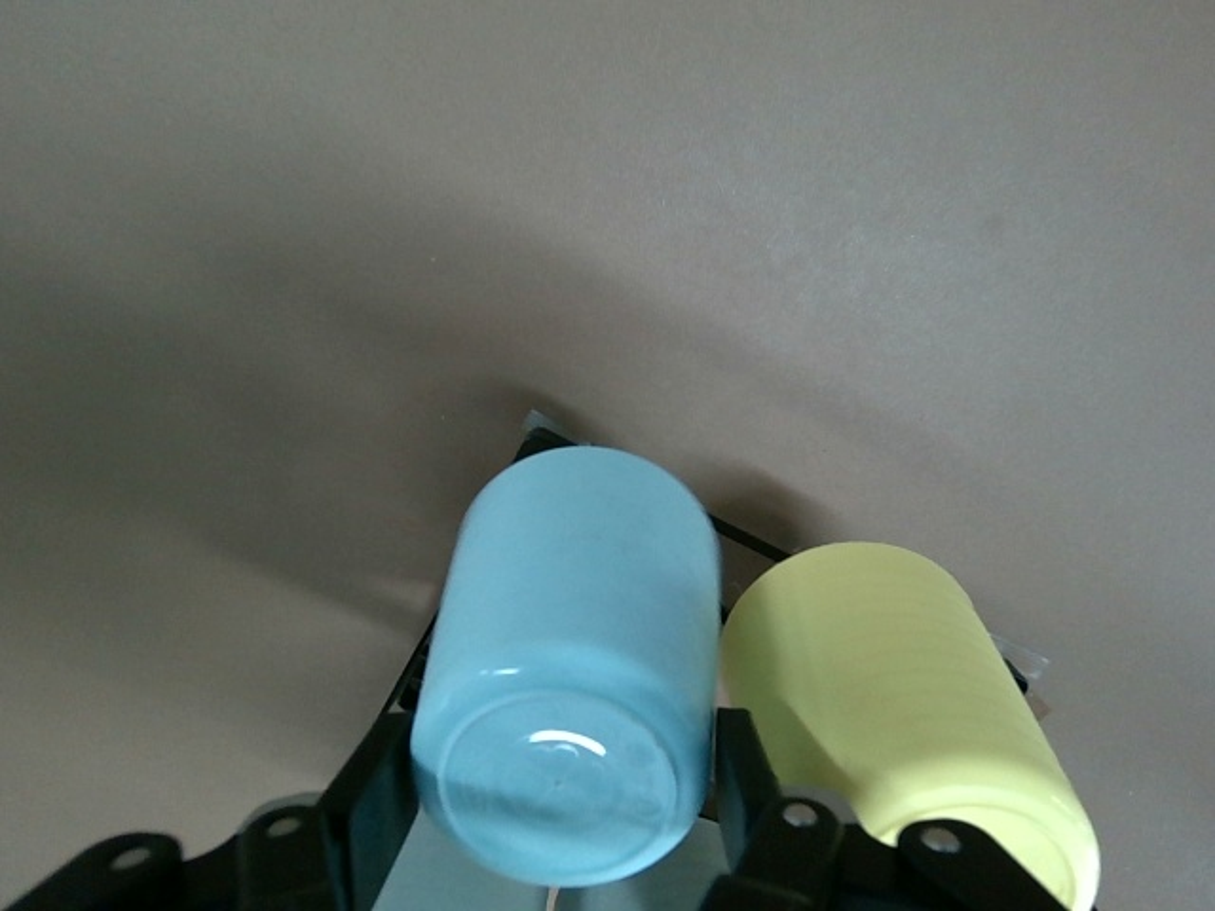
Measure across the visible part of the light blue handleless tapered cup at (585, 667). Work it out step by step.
True size ~ 5.8 cm
Opposite edges: (430, 653), (717, 679)
Size in the image = sqrt((717 - 430)**2 + (679 - 653)**2) = 288 px
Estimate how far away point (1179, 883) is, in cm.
33.9
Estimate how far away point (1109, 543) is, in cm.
29.4
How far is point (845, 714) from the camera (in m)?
0.159
